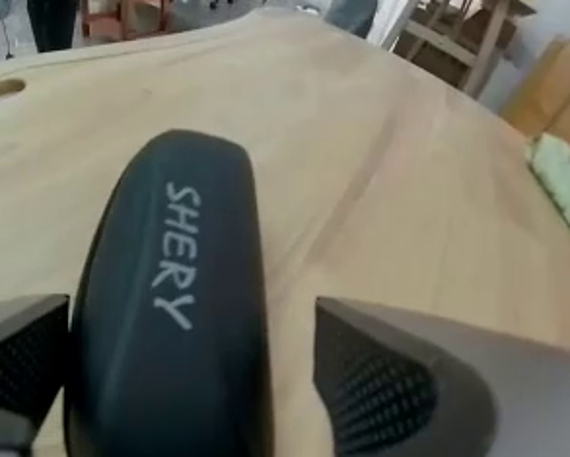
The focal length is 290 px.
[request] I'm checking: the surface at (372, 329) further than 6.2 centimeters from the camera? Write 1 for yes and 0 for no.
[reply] 1
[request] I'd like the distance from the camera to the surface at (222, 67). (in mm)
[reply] about 298 millimeters
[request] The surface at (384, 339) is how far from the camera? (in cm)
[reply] about 9 centimeters
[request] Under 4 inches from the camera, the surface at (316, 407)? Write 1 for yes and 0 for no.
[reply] 0
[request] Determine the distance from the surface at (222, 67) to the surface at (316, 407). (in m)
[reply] about 0.32 meters
